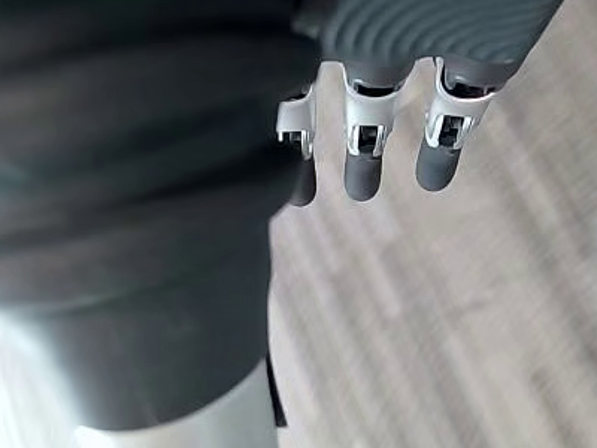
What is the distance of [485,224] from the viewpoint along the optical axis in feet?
1.862

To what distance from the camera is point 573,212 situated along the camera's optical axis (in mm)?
508

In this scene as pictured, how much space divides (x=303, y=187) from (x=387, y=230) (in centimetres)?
50.4

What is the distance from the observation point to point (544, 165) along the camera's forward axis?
1.715 feet

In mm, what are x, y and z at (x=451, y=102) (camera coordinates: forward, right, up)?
(143, 50, 39)

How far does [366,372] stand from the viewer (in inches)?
27.22

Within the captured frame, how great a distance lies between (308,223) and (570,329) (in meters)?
0.397

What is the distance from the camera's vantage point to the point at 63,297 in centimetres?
5.3

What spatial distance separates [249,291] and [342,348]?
68.0cm

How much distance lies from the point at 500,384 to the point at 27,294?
0.632 metres

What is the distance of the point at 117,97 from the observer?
4.6 cm

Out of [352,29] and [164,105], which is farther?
[352,29]

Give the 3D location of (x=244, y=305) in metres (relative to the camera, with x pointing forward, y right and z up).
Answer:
(0.066, -0.008, -0.012)

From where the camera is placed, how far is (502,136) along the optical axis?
547mm

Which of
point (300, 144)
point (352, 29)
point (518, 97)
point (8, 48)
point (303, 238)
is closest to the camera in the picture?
point (8, 48)

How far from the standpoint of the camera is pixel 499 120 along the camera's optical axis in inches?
21.57

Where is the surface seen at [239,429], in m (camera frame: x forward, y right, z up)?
(0.069, -0.009, -0.031)

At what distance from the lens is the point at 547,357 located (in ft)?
1.762

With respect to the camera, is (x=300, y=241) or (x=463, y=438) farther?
(x=300, y=241)

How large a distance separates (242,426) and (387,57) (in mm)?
78

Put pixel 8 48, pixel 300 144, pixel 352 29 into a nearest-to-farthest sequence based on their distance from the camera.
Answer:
pixel 8 48 < pixel 352 29 < pixel 300 144

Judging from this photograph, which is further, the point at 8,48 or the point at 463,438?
the point at 463,438

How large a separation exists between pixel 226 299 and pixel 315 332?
2.296 feet
